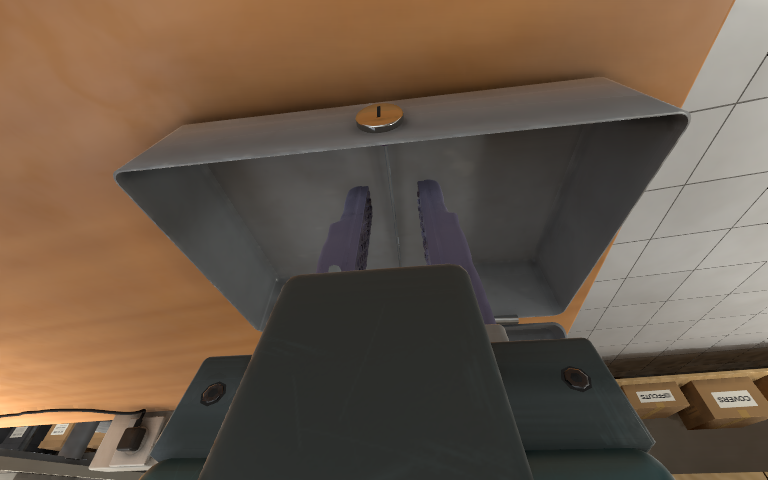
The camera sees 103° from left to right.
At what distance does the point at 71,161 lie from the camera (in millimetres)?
196

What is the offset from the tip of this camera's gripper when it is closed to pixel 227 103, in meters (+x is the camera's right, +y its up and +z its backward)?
(-0.091, 0.052, -0.002)

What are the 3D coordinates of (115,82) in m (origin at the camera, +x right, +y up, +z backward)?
(-0.140, 0.082, -0.160)

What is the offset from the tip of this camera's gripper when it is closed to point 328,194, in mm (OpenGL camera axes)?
(-44, 8, -46)

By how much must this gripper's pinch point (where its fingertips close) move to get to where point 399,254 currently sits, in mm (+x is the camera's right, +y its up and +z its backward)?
(7, -35, -91)

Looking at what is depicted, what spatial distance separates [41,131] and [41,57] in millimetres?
51

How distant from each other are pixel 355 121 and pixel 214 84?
0.08 metres

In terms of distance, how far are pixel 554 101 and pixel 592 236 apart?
3.72 inches

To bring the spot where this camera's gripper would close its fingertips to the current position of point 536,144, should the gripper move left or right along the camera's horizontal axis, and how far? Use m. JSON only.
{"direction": "right", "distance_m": 0.086}

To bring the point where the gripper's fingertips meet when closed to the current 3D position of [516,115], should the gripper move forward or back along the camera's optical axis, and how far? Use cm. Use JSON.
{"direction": "back", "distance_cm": 3.4}

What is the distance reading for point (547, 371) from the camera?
5.6 cm

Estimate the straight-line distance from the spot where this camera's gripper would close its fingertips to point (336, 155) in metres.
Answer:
0.05

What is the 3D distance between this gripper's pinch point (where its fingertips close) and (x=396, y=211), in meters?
0.06

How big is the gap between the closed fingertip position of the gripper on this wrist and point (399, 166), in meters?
0.04

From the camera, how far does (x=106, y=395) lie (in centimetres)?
57.9

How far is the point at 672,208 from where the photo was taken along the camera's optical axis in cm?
118.5

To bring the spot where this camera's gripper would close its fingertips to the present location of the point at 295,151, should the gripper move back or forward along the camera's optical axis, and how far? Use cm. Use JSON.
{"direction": "back", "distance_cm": 3.5}

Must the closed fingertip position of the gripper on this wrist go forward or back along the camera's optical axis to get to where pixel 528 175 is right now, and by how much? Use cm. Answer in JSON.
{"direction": "forward", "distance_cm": 3.5}

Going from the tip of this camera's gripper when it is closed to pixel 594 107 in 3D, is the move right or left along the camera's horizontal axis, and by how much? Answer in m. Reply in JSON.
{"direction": "right", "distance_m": 0.083}

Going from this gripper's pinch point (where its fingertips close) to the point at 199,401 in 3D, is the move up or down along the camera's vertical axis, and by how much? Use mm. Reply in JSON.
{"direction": "down", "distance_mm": 54}
